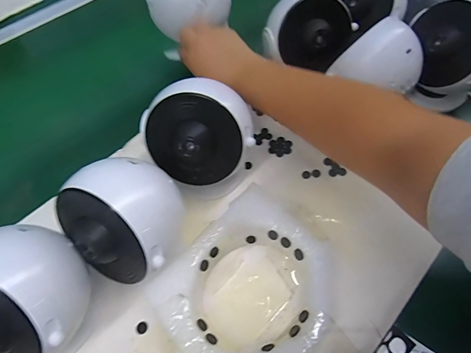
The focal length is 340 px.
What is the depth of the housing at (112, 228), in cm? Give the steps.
Opposite edges: (56, 211), (185, 211)
True size ≈ 10.9 cm
Apparent size = 185 - 56 = 129 px
Distance = focal length × true size / apparent size = 340 × 10.9 / 129 = 28.7 cm
